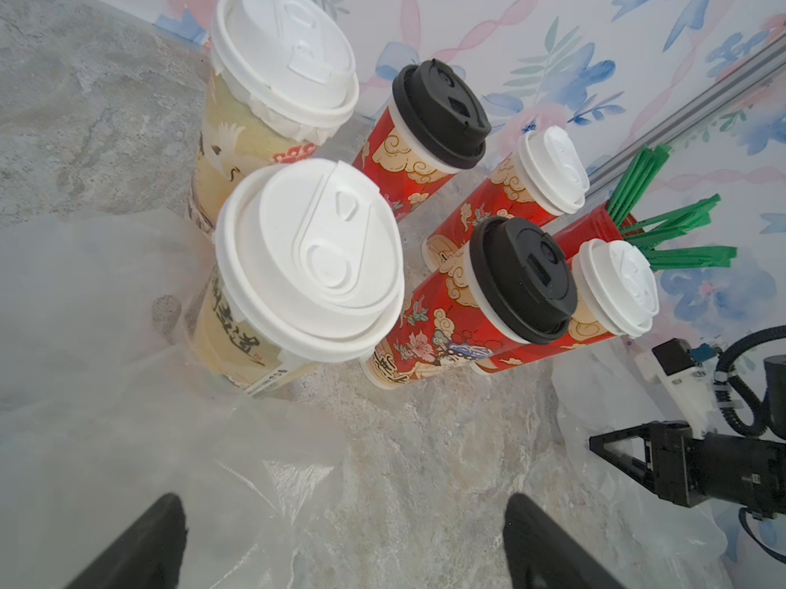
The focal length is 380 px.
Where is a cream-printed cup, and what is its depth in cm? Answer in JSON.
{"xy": [282, 96], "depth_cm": 19.4}
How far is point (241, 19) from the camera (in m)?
0.188
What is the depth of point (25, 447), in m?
0.214
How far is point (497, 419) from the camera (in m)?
0.423
